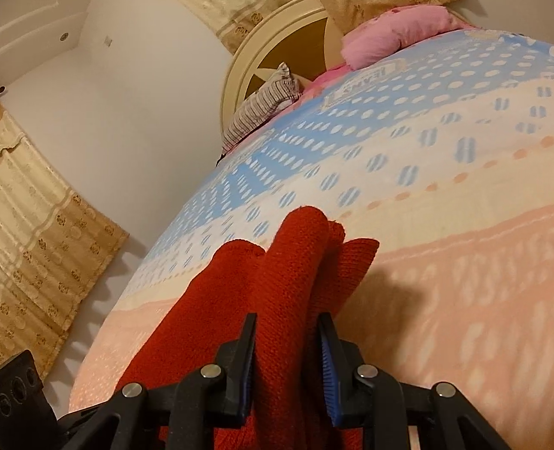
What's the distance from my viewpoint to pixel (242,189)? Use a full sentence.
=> Looking through the camera, pixel (242,189) is about 2 ft away.
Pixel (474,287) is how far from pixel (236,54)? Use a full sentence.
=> The Euclidean distance from pixel (236,54) to pixel (474,287) measures 6 ft.
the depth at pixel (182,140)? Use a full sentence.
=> Looking through the camera, pixel (182,140) is about 7 ft away.
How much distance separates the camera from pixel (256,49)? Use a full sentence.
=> The z-distance from the camera to pixel (256,49) is 5 ft.
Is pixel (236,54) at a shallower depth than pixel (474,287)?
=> No.
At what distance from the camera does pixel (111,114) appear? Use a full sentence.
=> Pixel (111,114) has a depth from the camera of 6 ft.
